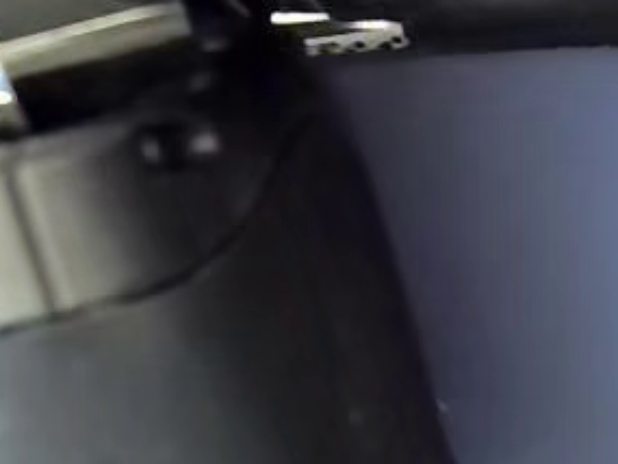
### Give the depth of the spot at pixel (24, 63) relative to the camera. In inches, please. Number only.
2.6

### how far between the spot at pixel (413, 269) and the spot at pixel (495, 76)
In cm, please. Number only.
3.4

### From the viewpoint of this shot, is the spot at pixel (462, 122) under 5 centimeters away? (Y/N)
N

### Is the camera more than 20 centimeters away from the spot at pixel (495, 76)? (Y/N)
N

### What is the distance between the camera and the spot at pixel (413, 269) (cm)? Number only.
10.7

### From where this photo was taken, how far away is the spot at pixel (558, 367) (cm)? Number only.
10.6

